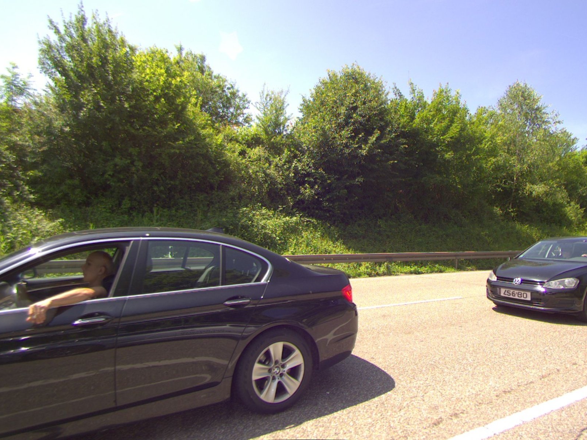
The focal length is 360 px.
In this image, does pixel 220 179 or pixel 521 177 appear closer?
pixel 220 179

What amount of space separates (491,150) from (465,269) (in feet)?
34.9

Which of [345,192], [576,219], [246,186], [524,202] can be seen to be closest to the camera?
[246,186]

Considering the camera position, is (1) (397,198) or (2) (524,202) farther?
(2) (524,202)

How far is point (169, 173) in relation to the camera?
47.0 feet

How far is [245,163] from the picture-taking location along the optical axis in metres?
17.4

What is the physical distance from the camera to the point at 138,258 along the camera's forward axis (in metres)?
2.68

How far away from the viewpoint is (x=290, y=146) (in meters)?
19.0

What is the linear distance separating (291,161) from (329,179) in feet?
6.39

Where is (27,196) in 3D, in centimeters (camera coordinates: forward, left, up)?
(1219, 862, 73)

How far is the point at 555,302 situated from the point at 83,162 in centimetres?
1407

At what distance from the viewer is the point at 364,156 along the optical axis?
54.4ft

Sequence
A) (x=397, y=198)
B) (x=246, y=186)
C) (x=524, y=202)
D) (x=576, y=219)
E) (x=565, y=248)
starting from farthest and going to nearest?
(x=576, y=219)
(x=524, y=202)
(x=397, y=198)
(x=246, y=186)
(x=565, y=248)

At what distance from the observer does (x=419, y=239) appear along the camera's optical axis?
1750 centimetres

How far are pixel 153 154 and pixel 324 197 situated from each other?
24.2ft

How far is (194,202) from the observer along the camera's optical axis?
14.5 metres

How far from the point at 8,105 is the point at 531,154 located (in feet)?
95.1

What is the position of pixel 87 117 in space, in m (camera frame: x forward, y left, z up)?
(13.03, 7.18, 3.43)

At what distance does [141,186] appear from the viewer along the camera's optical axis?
13308 millimetres

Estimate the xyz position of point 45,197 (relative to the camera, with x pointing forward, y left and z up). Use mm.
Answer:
(12532, 8279, 717)

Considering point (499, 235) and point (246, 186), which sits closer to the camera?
point (246, 186)

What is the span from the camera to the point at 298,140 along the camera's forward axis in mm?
17001

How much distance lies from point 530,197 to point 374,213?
16469mm
